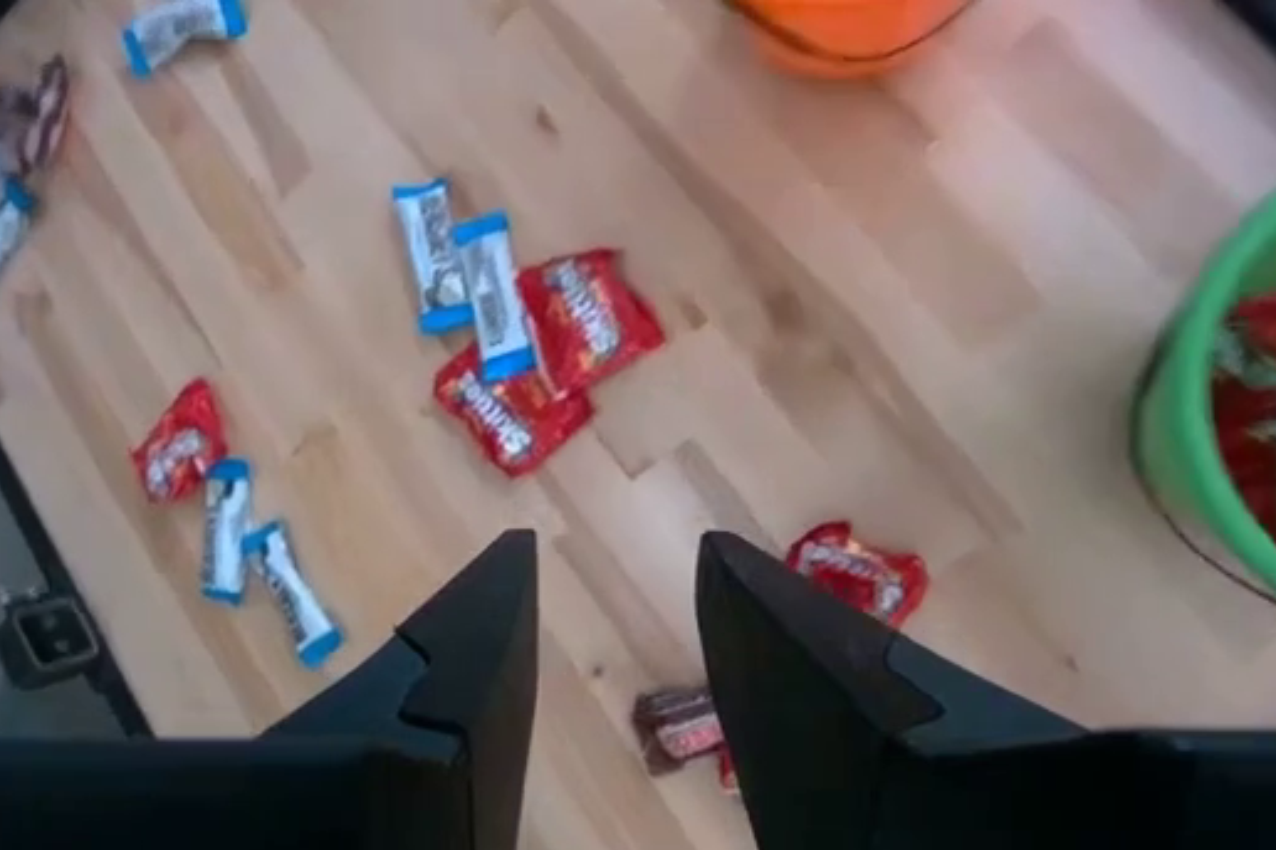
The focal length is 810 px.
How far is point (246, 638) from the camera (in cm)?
51.6
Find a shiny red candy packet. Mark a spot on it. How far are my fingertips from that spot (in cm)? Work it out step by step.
Where the fingertips would meet: at (640, 575), depth ≈ 10.9 cm
Shiny red candy packet: at (179, 453), depth ≈ 51.5 cm
Forward = object depth - fingertip depth = 51.5 - 10.9 = 40.6 cm
Right of the fingertips ≈ -25.6 cm
Down from the fingertips ≈ -0.9 cm
Total distance = √(forward² + right² + down²) = √(40.6² + (-25.6)² + (-0.9)²) = 48.0 cm
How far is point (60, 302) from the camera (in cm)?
57.4
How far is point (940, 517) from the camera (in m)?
0.40
